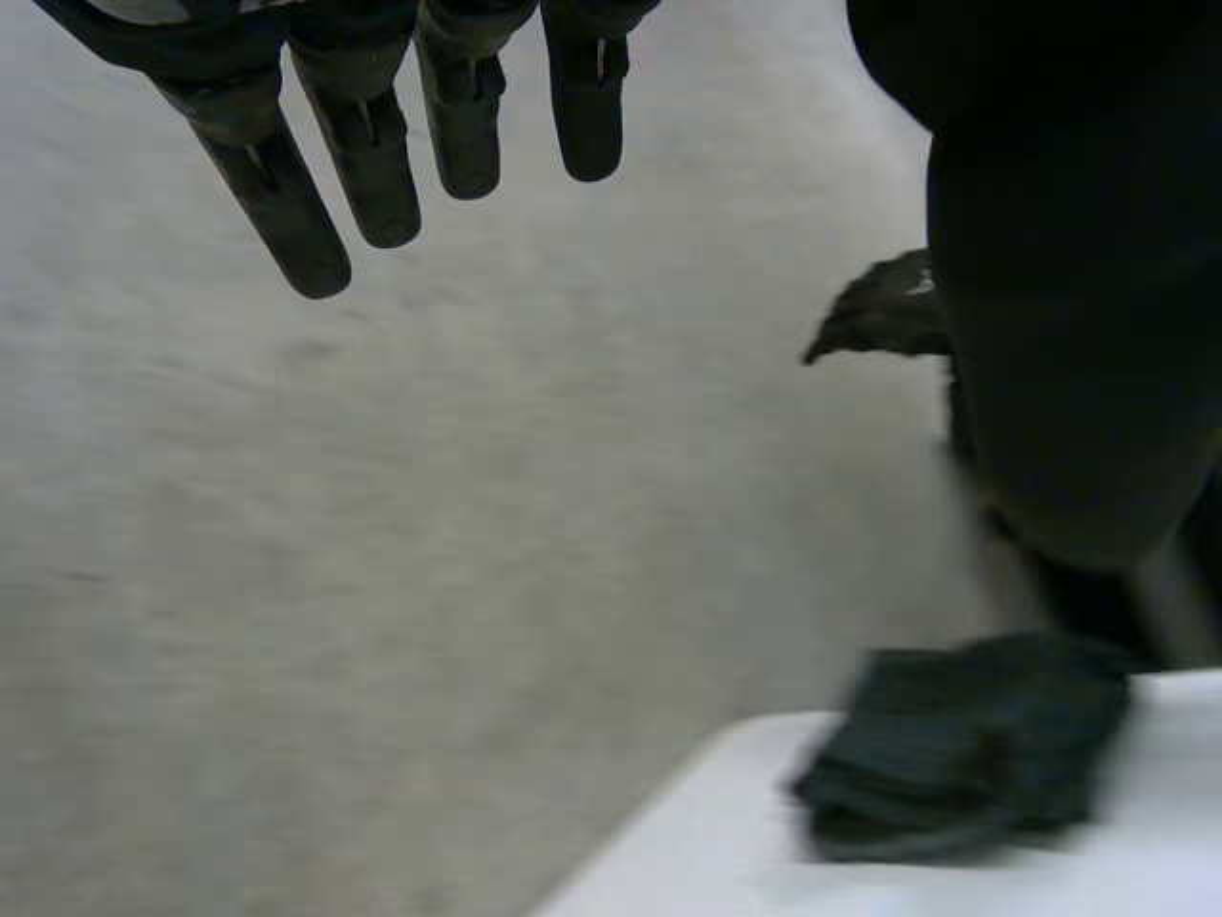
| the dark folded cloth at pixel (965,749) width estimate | 23 centimetres |
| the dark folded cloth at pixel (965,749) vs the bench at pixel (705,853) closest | the dark folded cloth |
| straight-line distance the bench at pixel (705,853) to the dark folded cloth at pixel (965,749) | 26 centimetres |
